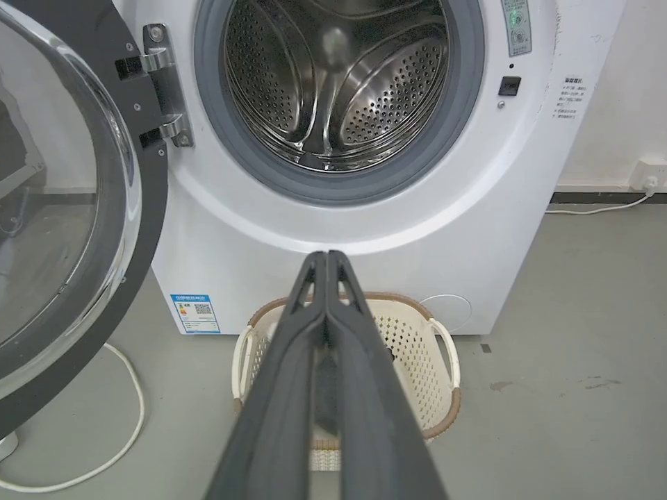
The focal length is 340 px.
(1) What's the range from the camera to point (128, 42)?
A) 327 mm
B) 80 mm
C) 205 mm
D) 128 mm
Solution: A)
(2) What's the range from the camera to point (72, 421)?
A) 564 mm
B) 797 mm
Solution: A)
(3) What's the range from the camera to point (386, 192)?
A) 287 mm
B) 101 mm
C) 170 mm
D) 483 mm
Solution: D)
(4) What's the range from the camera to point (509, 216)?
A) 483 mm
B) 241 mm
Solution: A)
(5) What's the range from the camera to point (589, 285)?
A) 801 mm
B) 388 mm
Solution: A)
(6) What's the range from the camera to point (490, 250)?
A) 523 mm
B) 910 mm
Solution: A)
